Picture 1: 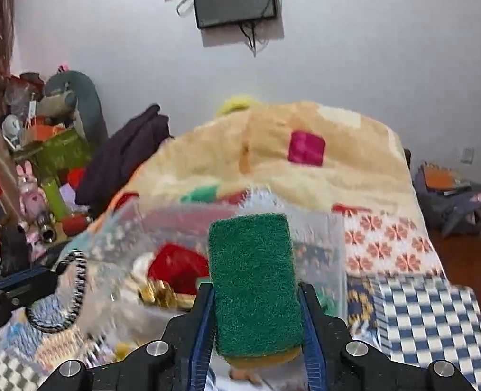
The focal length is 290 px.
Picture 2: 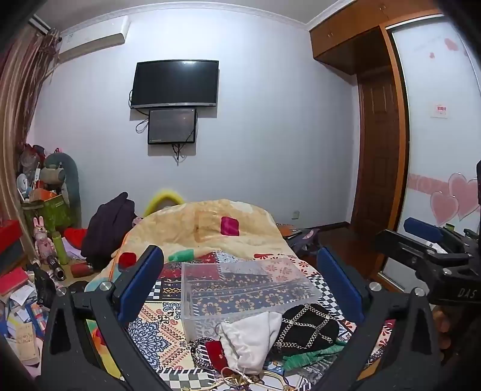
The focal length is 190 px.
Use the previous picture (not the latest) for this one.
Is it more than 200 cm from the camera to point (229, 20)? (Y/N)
N
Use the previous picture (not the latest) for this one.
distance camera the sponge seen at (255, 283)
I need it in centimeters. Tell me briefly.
Roughly 10.5 cm from the viewpoint.
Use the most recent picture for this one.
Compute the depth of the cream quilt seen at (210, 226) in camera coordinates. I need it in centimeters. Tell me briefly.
Estimated at 77.8 cm.
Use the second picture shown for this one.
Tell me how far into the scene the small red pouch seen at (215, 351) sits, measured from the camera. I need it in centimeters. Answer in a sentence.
That's 19.9 cm.
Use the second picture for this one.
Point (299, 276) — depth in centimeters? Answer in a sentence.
It's about 36.5 cm away.
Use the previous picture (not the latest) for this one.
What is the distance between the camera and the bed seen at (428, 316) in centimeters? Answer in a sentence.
It's roughly 23.7 cm from the lens.
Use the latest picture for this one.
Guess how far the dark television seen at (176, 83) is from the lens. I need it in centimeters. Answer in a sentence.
Its depth is about 123.8 cm.
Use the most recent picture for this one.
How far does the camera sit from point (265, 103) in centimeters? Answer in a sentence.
Its depth is about 155.8 cm.
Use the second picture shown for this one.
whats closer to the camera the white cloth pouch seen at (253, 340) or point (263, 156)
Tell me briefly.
The white cloth pouch seen at (253, 340), I think.
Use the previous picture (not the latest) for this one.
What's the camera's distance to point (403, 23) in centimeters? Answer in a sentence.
I'd estimate 107.7 cm.
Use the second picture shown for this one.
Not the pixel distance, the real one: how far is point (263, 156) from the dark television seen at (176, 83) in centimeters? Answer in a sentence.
That's roughly 101.7 cm.
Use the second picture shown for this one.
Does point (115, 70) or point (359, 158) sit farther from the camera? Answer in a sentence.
Point (359, 158) is deeper.
